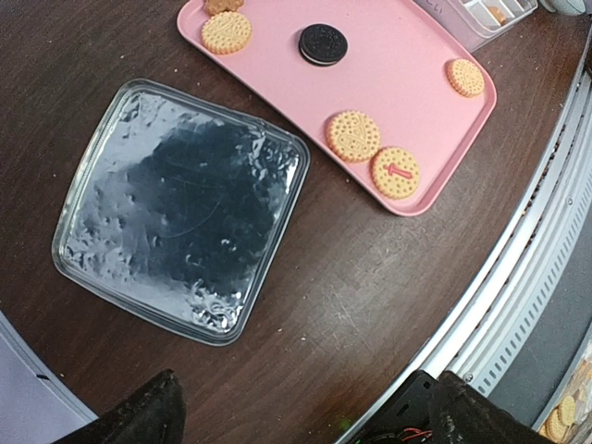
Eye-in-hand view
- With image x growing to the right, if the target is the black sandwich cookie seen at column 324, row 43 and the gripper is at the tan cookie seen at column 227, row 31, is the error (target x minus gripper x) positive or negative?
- Positive.
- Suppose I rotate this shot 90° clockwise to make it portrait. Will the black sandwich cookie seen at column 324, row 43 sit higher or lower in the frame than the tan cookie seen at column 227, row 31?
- Lower.
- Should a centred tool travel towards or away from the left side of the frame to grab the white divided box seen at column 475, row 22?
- Away from.
